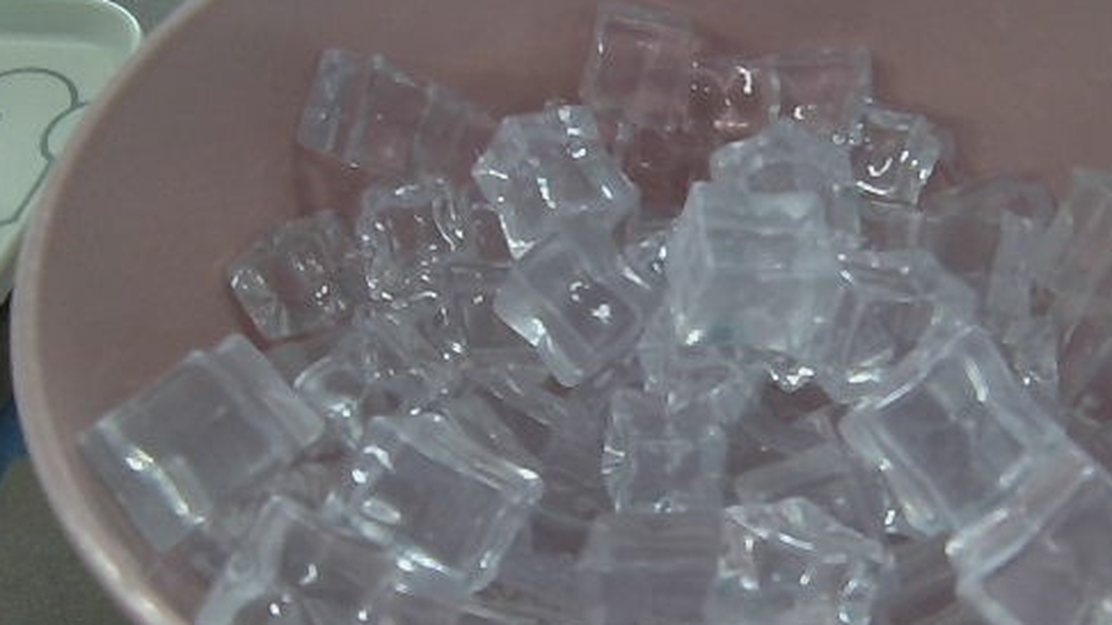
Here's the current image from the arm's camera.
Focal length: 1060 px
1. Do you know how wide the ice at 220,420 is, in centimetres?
about 2.0 cm
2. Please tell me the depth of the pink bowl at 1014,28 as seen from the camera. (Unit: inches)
about 8.2 in
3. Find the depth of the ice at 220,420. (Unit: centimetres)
about 15.2 cm
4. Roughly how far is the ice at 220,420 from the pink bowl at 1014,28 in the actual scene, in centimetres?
about 16.0 cm
